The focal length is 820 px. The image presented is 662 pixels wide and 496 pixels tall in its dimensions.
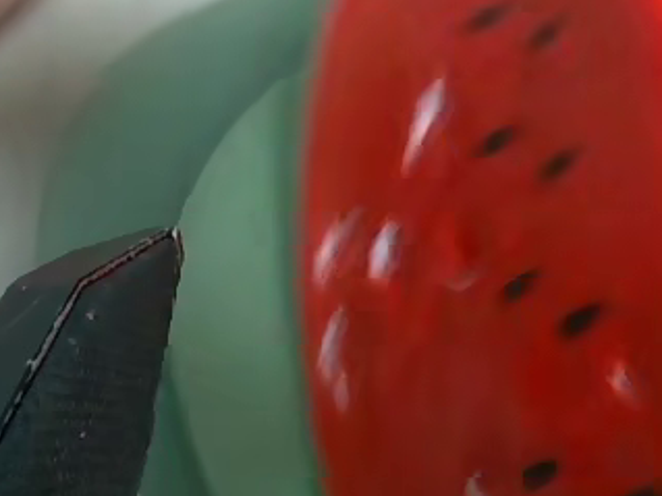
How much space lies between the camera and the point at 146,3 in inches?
6.87

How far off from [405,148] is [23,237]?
0.074 meters

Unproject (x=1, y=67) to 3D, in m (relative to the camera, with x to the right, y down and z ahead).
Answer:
(-0.065, -0.036, 0.163)

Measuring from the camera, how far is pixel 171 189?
0.153 meters

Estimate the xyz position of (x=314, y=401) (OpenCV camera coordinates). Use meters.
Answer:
(-0.002, 0.024, 0.132)

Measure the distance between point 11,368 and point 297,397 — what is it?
7.2 cm

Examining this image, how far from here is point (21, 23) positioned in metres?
0.169

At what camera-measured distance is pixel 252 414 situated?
13.4cm

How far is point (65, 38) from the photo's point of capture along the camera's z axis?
168mm

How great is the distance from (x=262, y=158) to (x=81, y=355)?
0.279 feet

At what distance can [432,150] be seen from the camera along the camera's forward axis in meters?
0.106

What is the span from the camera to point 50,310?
0.074 m

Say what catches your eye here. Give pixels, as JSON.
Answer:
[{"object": "red flesh", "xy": [555, 283]}]

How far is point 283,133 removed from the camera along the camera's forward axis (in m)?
0.158
